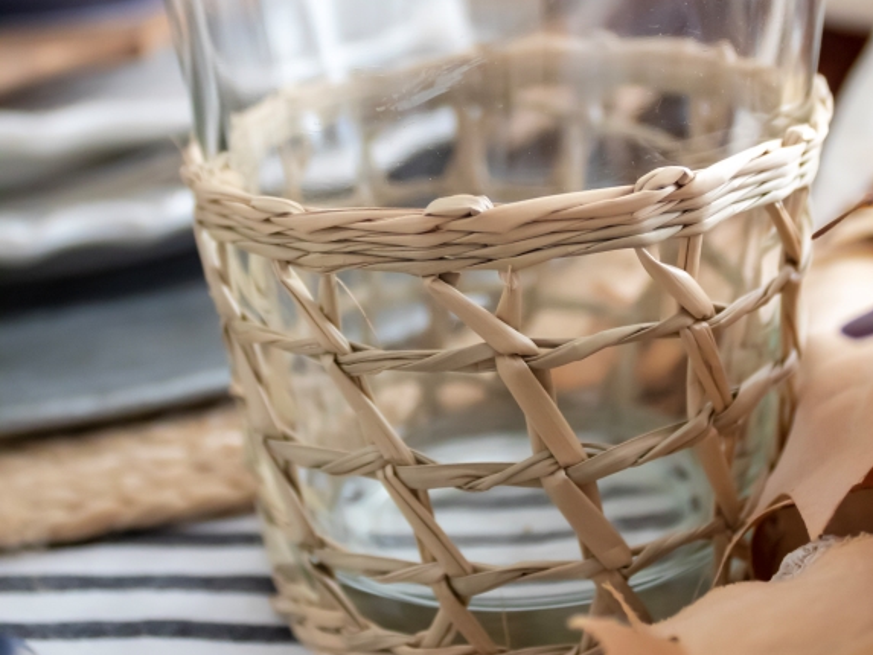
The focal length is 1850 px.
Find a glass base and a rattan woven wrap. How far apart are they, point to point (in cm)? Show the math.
Glass base: at (521, 541), depth ~ 24.8 cm
Rattan woven wrap: at (497, 346), depth ~ 21.2 cm
Gap in the image plane ~ 3.0 cm
Depth gap = 24.8 - 21.2 = 3.6 cm
Straight-line distance = sqrt(gap in the image plane**2 + depth gap**2) = sqrt(3.0**2 + 3.6**2) = 4.7 cm
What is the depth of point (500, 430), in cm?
27.1
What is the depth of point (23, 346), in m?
0.309
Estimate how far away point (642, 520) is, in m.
0.253
